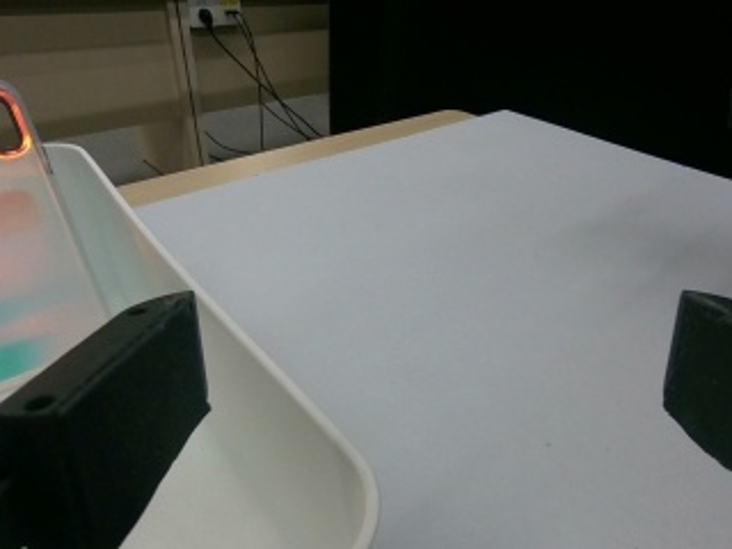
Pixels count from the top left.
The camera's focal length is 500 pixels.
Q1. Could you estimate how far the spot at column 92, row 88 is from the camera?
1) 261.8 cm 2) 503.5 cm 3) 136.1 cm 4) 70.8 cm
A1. 3

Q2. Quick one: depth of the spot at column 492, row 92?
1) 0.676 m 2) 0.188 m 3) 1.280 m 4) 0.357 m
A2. 3

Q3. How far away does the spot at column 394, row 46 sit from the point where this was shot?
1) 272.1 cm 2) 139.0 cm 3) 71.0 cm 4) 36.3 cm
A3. 2

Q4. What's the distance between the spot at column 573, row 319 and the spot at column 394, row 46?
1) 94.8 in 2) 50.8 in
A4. 2

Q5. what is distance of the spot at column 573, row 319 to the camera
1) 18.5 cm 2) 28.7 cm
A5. 2

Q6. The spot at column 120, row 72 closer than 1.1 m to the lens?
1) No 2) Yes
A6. 1

